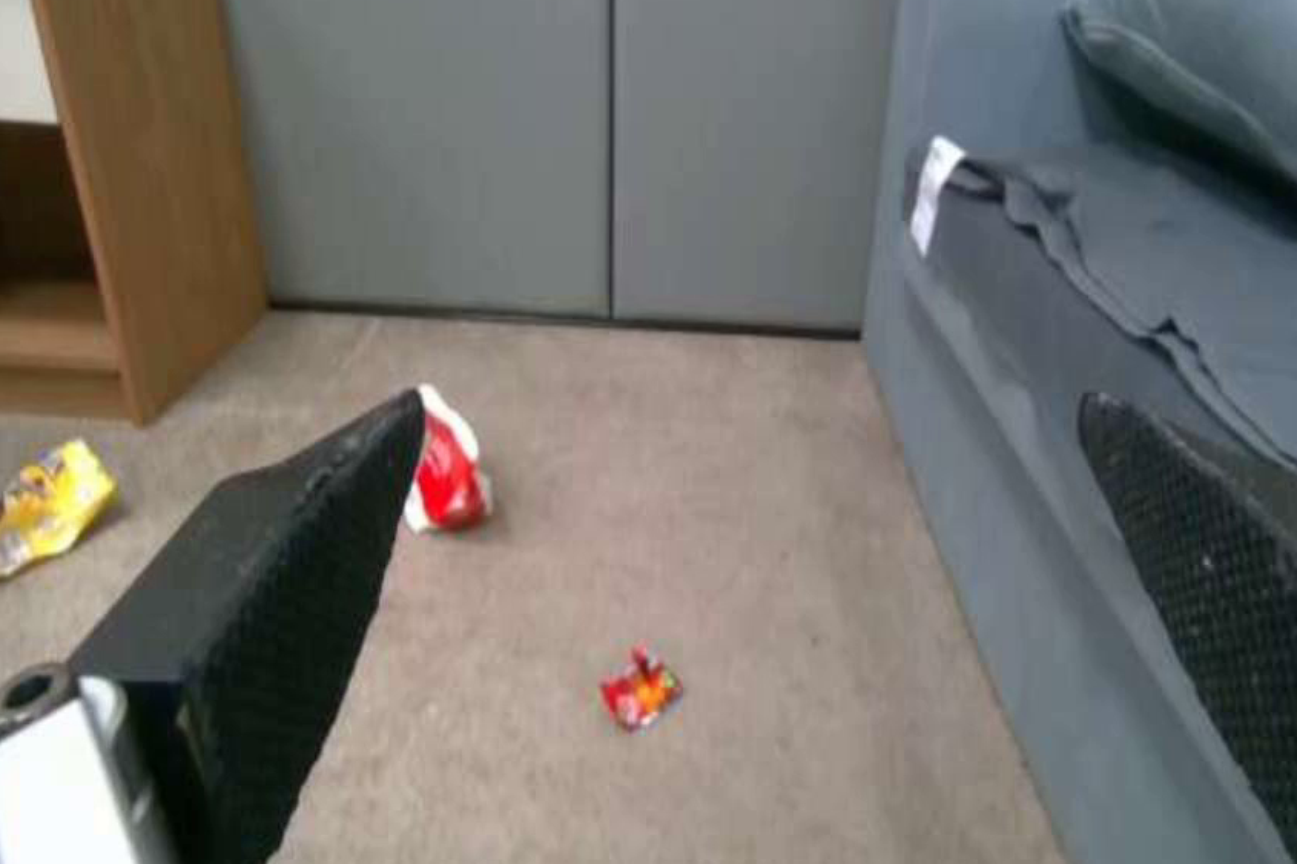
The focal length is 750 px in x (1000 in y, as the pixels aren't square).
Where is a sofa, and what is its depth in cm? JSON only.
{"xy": [1113, 312], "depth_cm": 46.9}
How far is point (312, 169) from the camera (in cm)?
120.4
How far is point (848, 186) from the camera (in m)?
1.195
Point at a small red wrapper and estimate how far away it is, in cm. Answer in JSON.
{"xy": [640, 689], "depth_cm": 64.8}
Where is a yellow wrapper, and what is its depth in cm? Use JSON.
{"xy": [31, 513], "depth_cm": 74.9}
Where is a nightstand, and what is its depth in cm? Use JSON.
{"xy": [132, 158], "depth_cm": 88.9}
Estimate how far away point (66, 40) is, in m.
0.791
